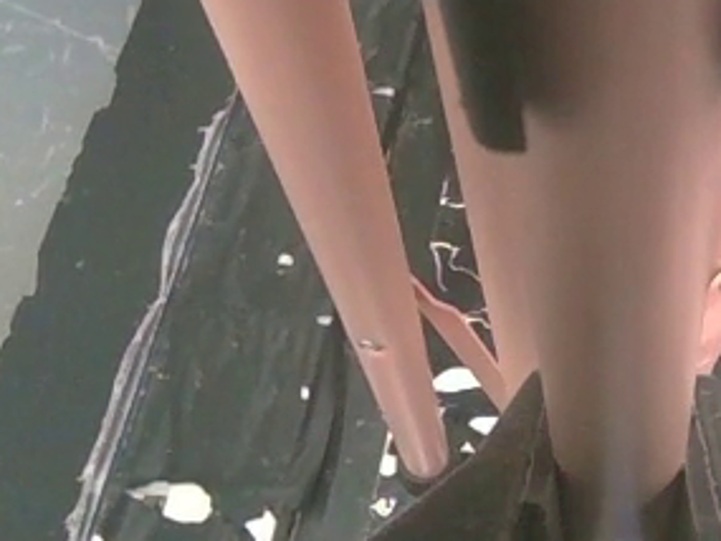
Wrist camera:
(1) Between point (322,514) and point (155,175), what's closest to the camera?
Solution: point (322,514)
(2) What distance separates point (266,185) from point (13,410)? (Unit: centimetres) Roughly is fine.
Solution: 12 cm
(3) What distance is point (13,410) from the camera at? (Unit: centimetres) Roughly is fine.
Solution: 42 cm
